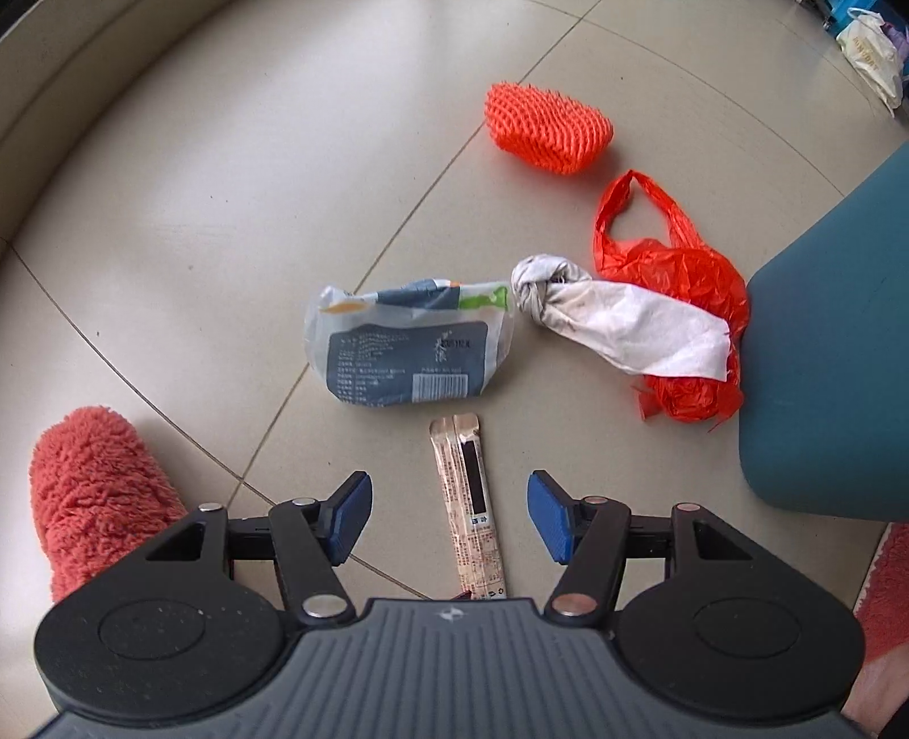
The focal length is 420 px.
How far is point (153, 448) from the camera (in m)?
0.26
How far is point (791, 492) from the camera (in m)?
0.21
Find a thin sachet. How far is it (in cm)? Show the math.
Location: (469, 506)
Endpoints: (446, 512), (491, 504)
Apparent size = √((491 − 446)² + (512 − 504)²) = 46 px
Physical size ≈ 2.8 cm
Depth = focal length × physical size ÷ apparent size = 420 × 2.8 ÷ 46 = 25.6 cm
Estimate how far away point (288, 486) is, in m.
0.25
